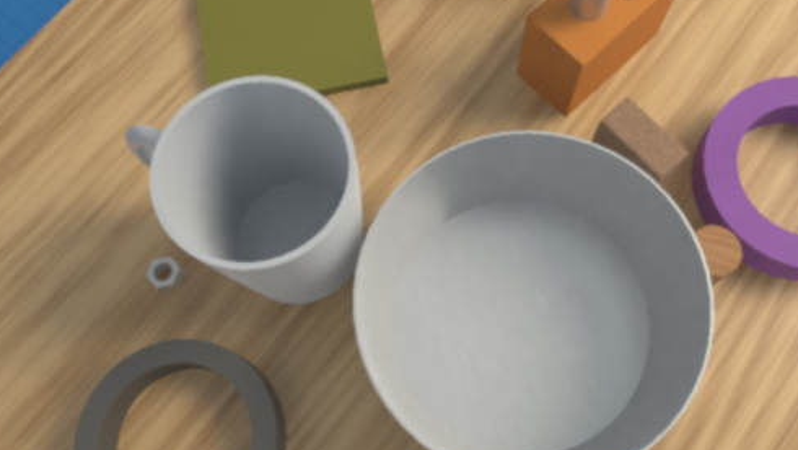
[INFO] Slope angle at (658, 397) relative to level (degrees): 78 degrees
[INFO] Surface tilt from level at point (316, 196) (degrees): 0 degrees
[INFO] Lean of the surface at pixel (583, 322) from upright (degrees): 90 degrees
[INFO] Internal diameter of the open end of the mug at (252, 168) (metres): 0.083 meters
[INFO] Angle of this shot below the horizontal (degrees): 73 degrees
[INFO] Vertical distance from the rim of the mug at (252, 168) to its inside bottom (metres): 0.106 meters
